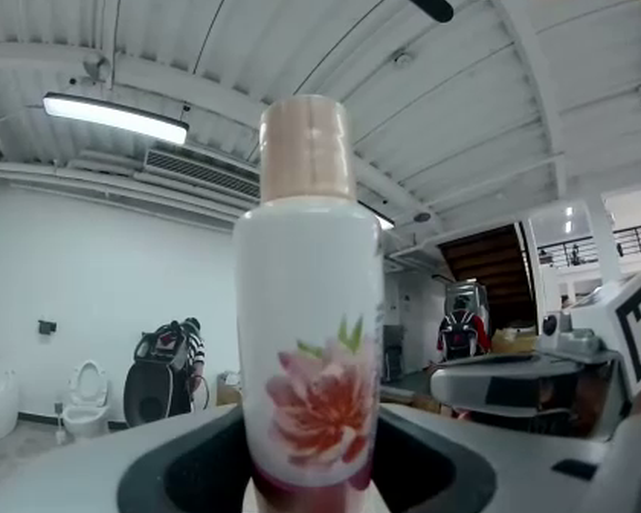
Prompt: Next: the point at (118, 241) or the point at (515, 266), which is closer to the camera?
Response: Going with the point at (118, 241).

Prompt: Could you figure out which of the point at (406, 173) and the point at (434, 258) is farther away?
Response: Probably the point at (434, 258).

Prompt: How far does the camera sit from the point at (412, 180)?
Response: It's 2.69 m away.

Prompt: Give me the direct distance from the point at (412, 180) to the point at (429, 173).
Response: 0.22 m or so.

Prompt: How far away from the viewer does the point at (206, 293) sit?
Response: Close to 2.69 m.

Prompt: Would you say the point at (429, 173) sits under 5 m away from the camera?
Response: Yep

